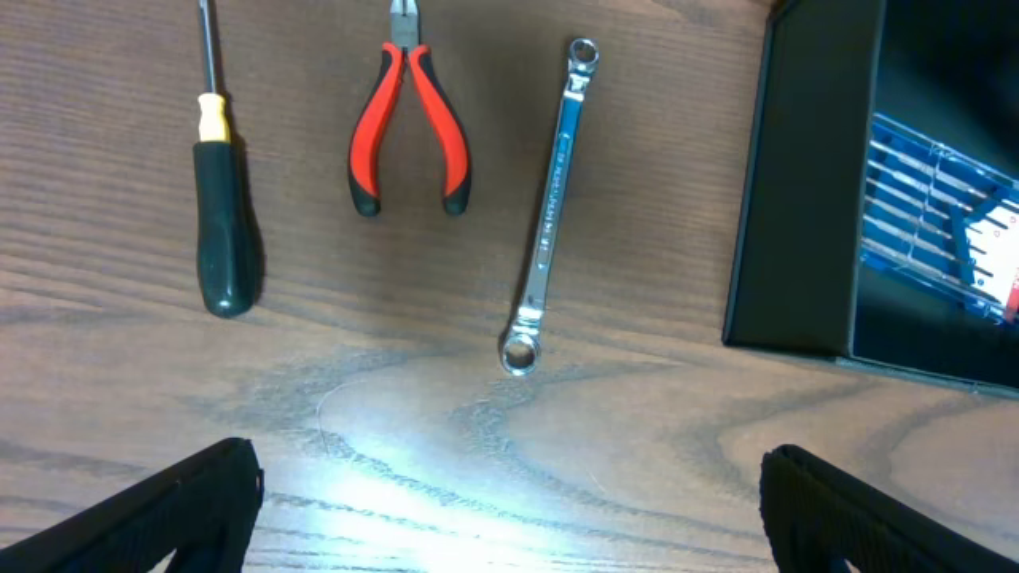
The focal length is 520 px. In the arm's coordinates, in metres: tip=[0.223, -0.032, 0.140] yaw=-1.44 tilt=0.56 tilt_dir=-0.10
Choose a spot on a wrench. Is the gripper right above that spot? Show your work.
Wrench: at (521, 339)
Spot straight below the gripper: (465, 387)
Offset right in the picture ≈ 0.025 m
Offset up in the picture ≈ 0.023 m
Picture right, in the arm's axes = (cos(yaw), sin(yaw)) = (cos(-1.44), sin(-1.44)) = (0.130, -0.991)
Picture up, in the arm's axes = (-sin(yaw), cos(yaw)) = (0.991, 0.130)
Move = offset right × picture right + offset up × picture up = 0.025 × (0.130, -0.991) + 0.023 × (0.991, 0.130) = (0.026, -0.022) m
New position = tip + move = (0.223, -0.032) + (0.026, -0.022) = (0.249, -0.054) m
Length of the move = √(0.026² + (-0.022)²) = 0.034 m
Lined up (within 0.02 m)? 0.034 ≥ 0.02, so no
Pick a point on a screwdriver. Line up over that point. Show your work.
Screwdriver: at (228, 252)
Spot straight below the gripper: (465, 387)
Offset right in the picture ≈ -0.101 m
Offset up in the picture ≈ 0.059 m
Picture right, in the arm's axes = (cos(yaw), sin(yaw)) = (cos(-1.44), sin(-1.44)) = (0.130, -0.991)
Picture up, in the arm's axes = (-sin(yaw), cos(yaw)) = (0.991, 0.130)
Move = offset right × picture right + offset up × picture up = -0.101 × (0.130, -0.991) + 0.059 × (0.991, 0.130) = (0.045, 0.108) m
New position = tip + move = (0.223, -0.032) + (0.045, 0.108) = (0.268, 0.076) m
Length of the move = √(0.045² + 0.108²) = 0.117 m
Lined up already (within 0.02 m)? 0.117 ≥ 0.02, so no
